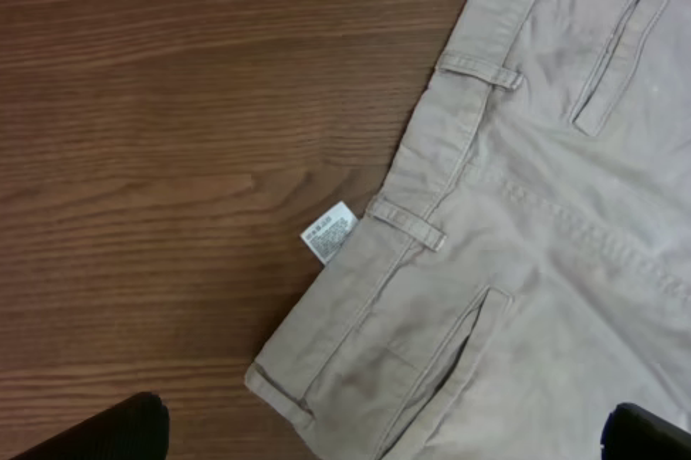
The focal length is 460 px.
Operator: In a straight line, how far is the grey garment at column 583, row 267 from the fingertips?
[a] 0.25 metres
[b] 0.18 metres
Robot: a
Operator: Compute the distance along the gripper's forward axis from the finger tips to the small white label at column 325, row 234.
[a] 0.13 metres
[b] 0.21 metres
[c] 0.35 metres
Robot: b
Operator: The gripper needs to line up with the small white label at column 325, row 234; what side-to-side move does that take?
[a] 0.04 metres right
[b] 0.04 metres left
Robot: b
